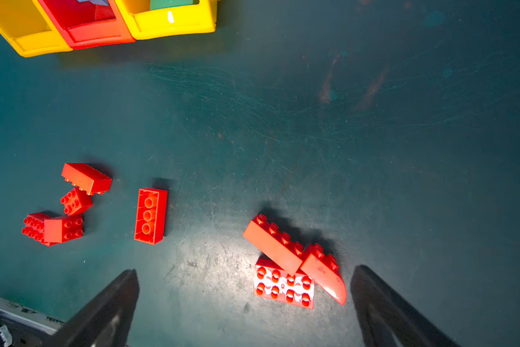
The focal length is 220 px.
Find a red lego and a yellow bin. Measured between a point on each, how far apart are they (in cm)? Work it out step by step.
Red lego: pixel (152, 198), depth ~ 28.7 cm
Yellow bin: pixel (185, 19), depth ~ 26.8 cm
Gap in the image plane ~ 21.4 cm
Depth gap = 28.7 - 26.8 = 1.9 cm
Distance = sqrt(gap in the image plane**2 + depth gap**2) = sqrt(21.4**2 + 1.9**2) = 21.5 cm
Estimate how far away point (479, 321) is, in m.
0.199
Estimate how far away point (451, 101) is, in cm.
21.3
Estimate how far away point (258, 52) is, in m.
0.273
